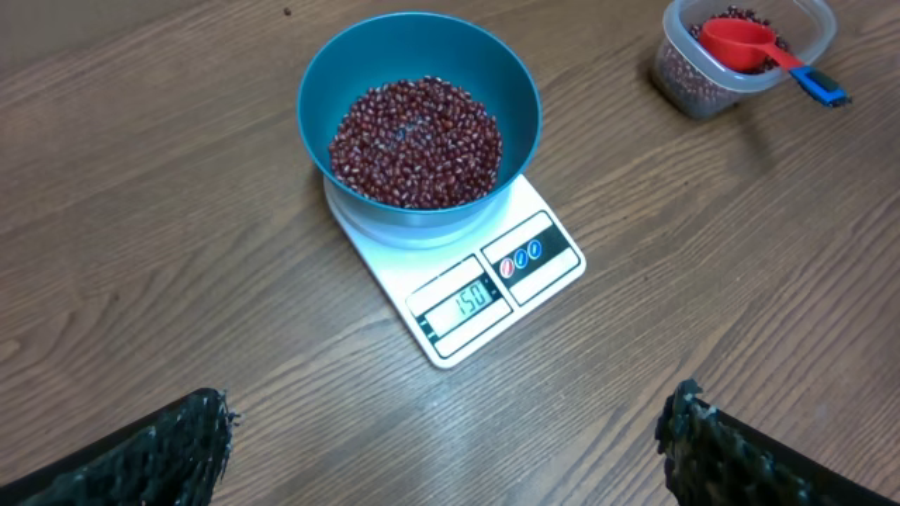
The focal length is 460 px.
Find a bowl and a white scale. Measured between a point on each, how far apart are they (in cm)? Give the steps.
Bowl: at (398, 47), depth: about 35.6 cm
White scale: at (467, 274), depth: about 35.6 cm
Gap across the image: about 18.6 cm
Depth gap = 35.6 - 35.6 = 0.0 cm
Distance = sqrt(gap across the image^2 + depth gap^2) = sqrt(18.6^2 + 0.0^2) = 18.6 cm
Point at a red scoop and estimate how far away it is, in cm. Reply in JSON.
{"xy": [736, 40], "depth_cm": 43.6}
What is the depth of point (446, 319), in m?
0.344
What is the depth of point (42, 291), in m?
0.340
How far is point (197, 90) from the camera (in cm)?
41.8
